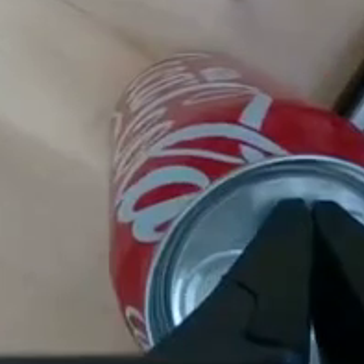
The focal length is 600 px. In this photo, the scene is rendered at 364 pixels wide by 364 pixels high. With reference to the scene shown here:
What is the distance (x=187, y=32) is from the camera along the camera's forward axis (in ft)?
0.678

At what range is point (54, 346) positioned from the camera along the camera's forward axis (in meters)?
0.241

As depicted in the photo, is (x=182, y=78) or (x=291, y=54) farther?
(x=291, y=54)

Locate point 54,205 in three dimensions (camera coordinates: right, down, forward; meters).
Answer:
(-0.044, 0.008, 0.222)

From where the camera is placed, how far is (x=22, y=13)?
0.199 metres

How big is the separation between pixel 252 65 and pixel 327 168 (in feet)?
0.373

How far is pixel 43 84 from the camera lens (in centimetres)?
20.7

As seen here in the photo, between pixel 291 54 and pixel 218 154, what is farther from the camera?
pixel 291 54

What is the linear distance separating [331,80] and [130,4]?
0.256ft

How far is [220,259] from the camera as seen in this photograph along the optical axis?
10.7 centimetres

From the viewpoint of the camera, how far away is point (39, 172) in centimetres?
21.7

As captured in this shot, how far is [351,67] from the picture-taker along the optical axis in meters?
0.218

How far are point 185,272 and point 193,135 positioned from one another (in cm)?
3.1

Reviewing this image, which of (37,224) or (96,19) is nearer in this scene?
(96,19)

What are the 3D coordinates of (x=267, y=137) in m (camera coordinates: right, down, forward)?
(0.017, -0.009, 0.116)

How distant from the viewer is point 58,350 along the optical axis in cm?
24.2

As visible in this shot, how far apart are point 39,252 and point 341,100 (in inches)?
4.86

